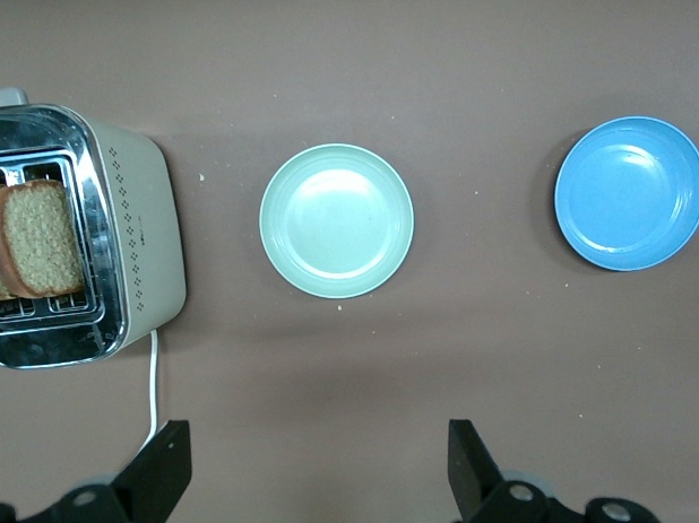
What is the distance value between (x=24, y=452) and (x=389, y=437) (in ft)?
1.731

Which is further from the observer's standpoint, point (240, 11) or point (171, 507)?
point (240, 11)

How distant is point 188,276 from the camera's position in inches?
23.47

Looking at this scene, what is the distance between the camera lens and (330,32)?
0.561 meters

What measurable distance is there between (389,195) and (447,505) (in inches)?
18.00

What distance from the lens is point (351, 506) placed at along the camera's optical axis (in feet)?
2.088

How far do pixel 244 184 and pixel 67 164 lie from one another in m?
0.219

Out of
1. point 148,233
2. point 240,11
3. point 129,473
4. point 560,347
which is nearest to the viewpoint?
point 129,473

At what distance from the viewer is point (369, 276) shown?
0.584m

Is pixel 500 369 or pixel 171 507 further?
pixel 500 369

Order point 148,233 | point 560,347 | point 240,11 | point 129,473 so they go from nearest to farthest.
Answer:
point 129,473 → point 148,233 → point 240,11 → point 560,347

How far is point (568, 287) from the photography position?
1.966 ft

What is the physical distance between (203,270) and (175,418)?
0.219m

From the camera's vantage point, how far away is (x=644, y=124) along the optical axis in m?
0.563

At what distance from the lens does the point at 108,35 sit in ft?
1.842

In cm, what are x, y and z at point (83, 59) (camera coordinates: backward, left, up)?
(-56.4, 34.6, 26.3)

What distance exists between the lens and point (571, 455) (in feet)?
2.059

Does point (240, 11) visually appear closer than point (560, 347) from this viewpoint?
Yes

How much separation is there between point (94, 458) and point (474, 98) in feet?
2.398

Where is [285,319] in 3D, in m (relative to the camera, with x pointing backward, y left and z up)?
(-0.605, 0.088, -0.080)

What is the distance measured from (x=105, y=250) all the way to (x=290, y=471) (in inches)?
16.12

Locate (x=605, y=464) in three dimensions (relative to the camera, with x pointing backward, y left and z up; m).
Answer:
(-0.629, -0.371, -0.295)

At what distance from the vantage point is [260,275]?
59.7 centimetres
